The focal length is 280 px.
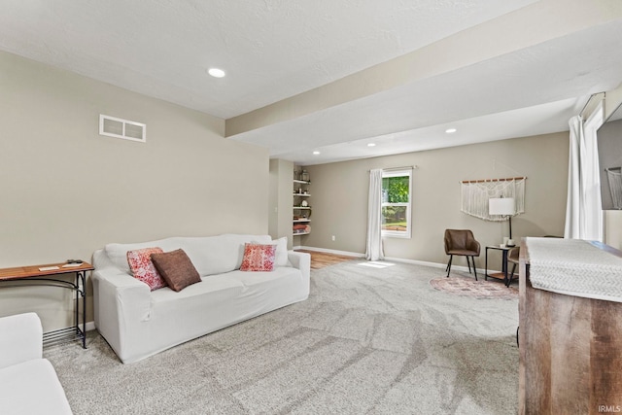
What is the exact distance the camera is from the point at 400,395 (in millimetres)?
1764

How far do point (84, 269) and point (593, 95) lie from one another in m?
5.17

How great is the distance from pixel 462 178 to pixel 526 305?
15.5 feet

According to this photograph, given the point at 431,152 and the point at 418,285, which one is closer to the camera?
the point at 418,285

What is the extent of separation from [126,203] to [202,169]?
99cm

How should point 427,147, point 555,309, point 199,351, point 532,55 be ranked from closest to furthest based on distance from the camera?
point 555,309 → point 532,55 → point 199,351 → point 427,147

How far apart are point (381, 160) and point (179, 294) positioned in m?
5.37

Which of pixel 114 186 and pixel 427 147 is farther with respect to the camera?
pixel 427 147

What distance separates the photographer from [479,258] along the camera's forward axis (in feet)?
17.2

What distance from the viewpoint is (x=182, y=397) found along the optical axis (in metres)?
1.72

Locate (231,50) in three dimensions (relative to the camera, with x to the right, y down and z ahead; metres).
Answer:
(-0.63, -1.25, 2.23)

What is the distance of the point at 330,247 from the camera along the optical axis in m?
7.54

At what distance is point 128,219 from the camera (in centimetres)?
303

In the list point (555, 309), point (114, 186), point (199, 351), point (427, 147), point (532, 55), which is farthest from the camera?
point (427, 147)

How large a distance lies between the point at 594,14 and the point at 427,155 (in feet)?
14.6

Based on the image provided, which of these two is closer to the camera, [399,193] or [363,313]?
[363,313]

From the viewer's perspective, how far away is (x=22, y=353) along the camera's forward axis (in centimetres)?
144

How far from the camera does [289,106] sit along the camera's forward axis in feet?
10.3

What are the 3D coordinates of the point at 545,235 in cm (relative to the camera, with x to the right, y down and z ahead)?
(384, 46, 458)

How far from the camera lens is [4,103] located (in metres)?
2.33

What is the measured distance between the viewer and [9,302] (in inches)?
91.6

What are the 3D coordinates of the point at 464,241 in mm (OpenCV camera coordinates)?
(2815, 625, 5148)

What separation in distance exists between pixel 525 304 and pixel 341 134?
291 cm
